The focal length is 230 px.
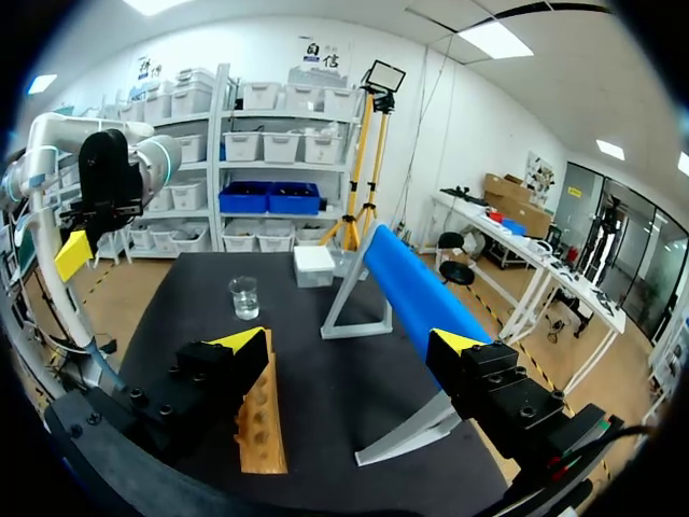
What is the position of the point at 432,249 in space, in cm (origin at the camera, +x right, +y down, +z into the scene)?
(106.8, -2.6, 279.5)

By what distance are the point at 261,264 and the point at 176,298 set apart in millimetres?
300

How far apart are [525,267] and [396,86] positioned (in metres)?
3.27

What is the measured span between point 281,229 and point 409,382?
6.465 feet

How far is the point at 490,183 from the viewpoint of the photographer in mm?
2620

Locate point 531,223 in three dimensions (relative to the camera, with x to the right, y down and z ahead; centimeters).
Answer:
(245.7, -37.6, 232.7)

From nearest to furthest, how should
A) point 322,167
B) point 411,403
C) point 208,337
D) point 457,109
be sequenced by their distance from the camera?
point 411,403, point 208,337, point 322,167, point 457,109

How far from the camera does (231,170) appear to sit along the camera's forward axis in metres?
2.01

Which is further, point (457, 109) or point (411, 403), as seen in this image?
point (457, 109)

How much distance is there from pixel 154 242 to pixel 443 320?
2573 millimetres

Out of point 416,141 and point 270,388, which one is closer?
point 270,388

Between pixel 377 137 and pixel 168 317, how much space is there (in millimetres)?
2354

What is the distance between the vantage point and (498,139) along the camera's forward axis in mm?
2558

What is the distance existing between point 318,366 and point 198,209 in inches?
74.44

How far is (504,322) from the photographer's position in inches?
66.71

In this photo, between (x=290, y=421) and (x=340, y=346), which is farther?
(x=340, y=346)

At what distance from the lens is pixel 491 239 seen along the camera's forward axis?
2825mm

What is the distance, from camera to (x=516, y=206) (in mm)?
2393

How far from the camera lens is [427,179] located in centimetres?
261.4

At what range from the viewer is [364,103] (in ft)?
4.97

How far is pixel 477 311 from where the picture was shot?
1829mm

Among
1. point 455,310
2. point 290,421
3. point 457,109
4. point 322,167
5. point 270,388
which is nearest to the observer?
point 455,310

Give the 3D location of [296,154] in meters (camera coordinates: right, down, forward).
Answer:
(-0.435, -0.800, 1.728)
